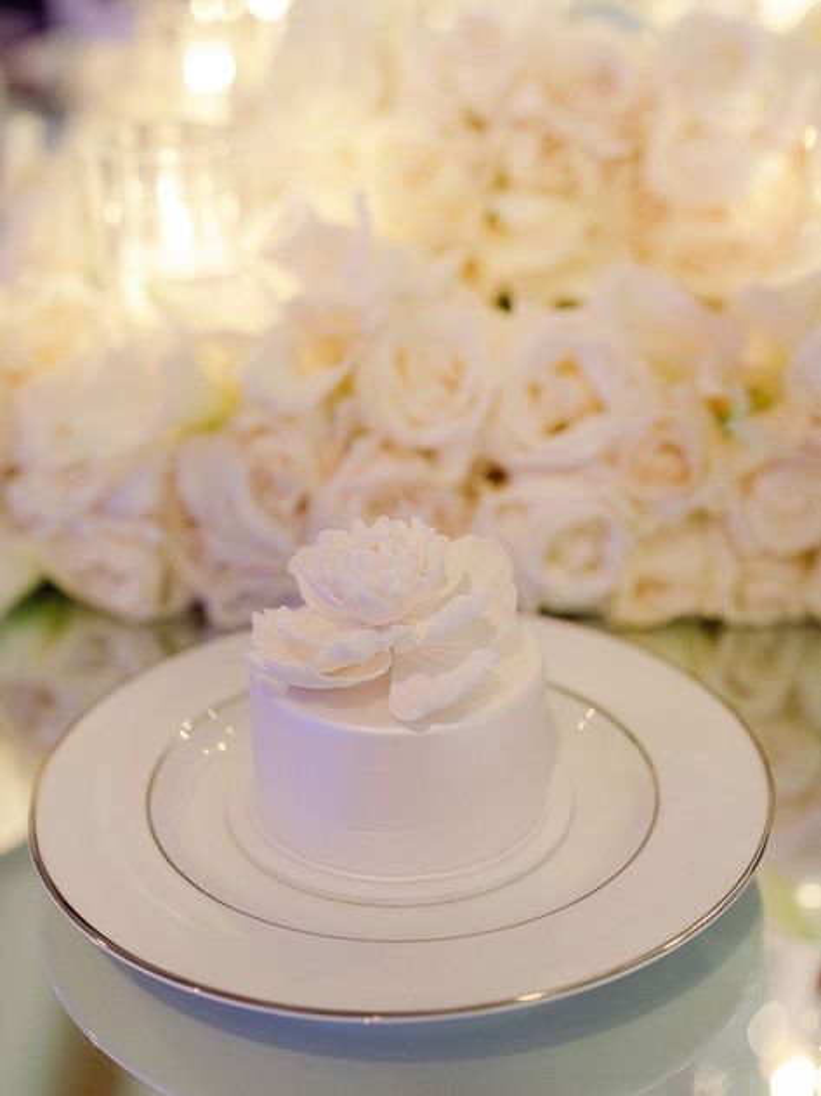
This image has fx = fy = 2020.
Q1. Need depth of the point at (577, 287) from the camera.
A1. 77.7 cm.

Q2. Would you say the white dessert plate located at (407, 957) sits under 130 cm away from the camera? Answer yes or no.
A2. Yes.

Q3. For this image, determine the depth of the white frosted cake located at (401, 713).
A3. 55.3 cm.

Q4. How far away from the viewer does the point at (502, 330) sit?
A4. 74.1 cm.

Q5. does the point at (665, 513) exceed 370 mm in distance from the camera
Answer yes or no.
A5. Yes.

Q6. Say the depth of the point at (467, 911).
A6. 55.7 cm.

